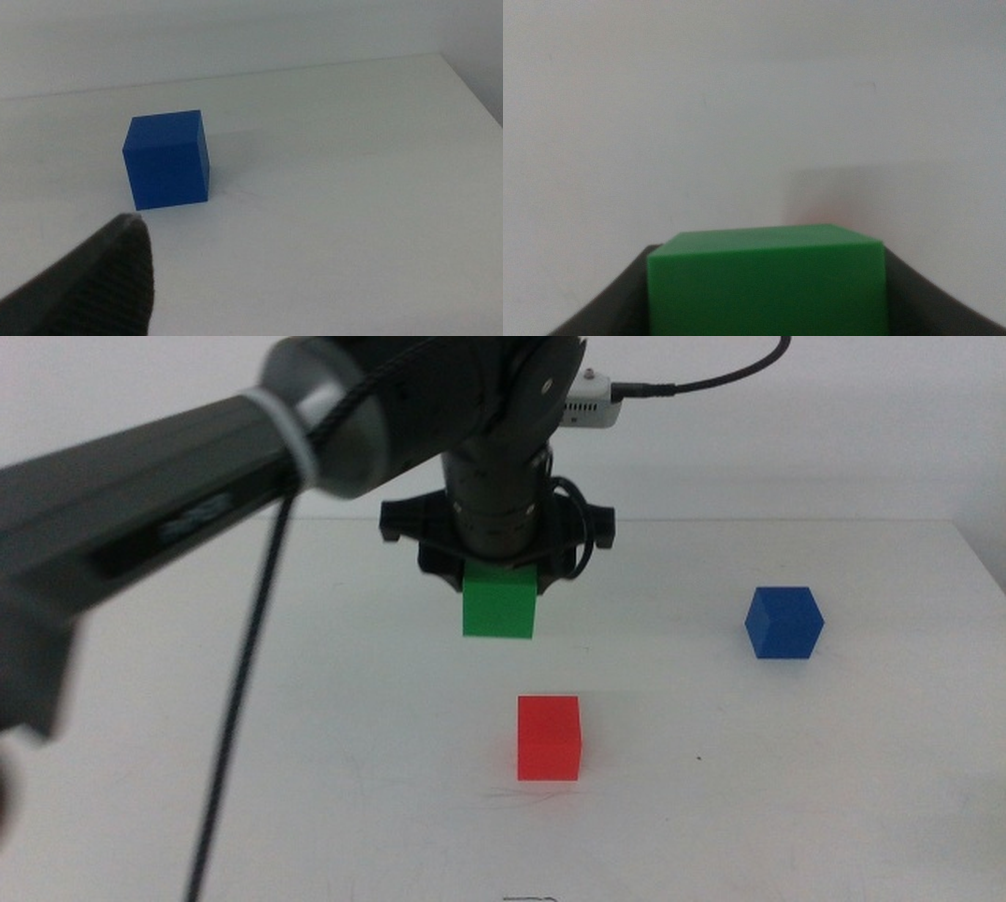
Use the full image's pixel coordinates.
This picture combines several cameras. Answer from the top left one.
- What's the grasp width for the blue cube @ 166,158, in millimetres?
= 57
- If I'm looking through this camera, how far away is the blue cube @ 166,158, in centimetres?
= 43.3
